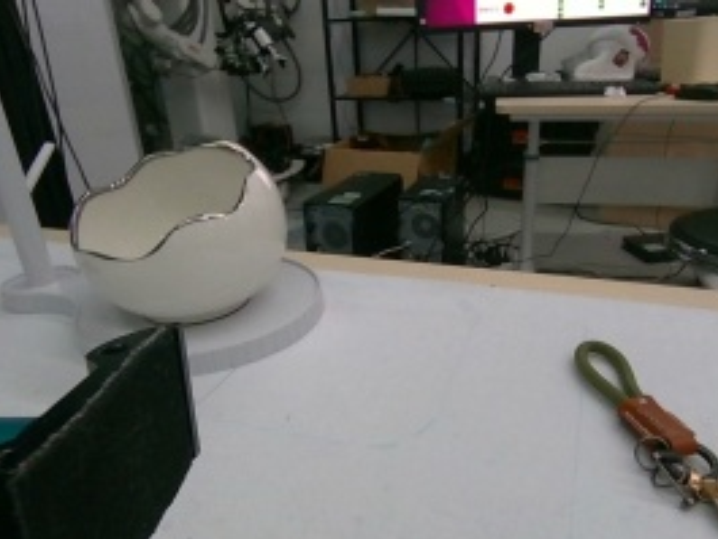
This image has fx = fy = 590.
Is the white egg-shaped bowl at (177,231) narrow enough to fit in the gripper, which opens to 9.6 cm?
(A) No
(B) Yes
A
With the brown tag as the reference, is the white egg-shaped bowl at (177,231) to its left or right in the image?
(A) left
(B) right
A
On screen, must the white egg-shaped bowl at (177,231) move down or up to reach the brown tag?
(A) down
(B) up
A
